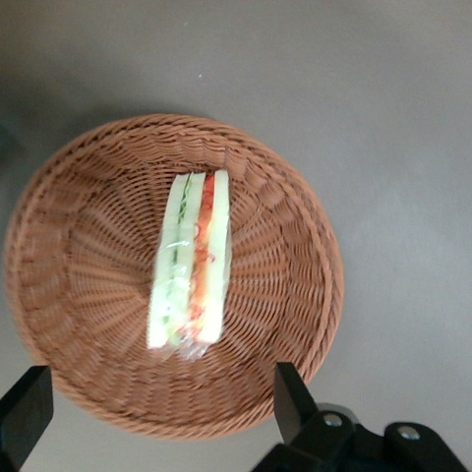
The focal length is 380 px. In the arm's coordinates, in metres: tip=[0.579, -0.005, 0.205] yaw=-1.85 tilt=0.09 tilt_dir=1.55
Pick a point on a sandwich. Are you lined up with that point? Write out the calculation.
Sandwich: at (191, 261)
Where the gripper would land: (210, 290)
Gap right in the picture ≈ -0.014 m
Gap up in the picture ≈ 0.017 m
Picture right, in the arm's axes = (cos(yaw), sin(yaw)) = (cos(-1.85), sin(-1.85)) = (-0.276, -0.961)
Picture up, in the arm's axes = (-sin(yaw), cos(yaw)) = (0.961, -0.276)
Move = gap right · picture right + gap up · picture up = -0.014 · (-0.276, -0.961) + 0.017 · (0.961, -0.276) = (0.020, 0.009) m
Target = tip + move = (0.579, -0.005) + (0.020, 0.009) = (0.599, 0.004) m
Distance to move = √(0.020² + 0.009²) = 0.022 m
Lined up (within 0.02 m)? 0.022 ≥ 0.02, so no
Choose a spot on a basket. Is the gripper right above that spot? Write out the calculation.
Basket: at (86, 295)
Where the gripper would land: (210, 290)
Gap right in the picture ≈ -0.134 m
Gap up in the picture ≈ -0.041 m
Picture right, in the arm's axes = (cos(yaw), sin(yaw)) = (cos(-1.85), sin(-1.85)) = (-0.276, -0.961)
Picture up, in the arm's axes = (-sin(yaw), cos(yaw)) = (0.961, -0.276)
Move = gap right · picture right + gap up · picture up = -0.134 · (-0.276, -0.961) + (-0.041) · (0.961, -0.276) = (-0.002, 0.140) m
Target = tip + move = (0.579, -0.005) + (-0.002, 0.140) = (0.577, 0.135) m
Distance to move = √((-0.002)² + 0.140²) = 0.140 m
Lined up (within 0.02 m)? 0.140 ≥ 0.02, so no
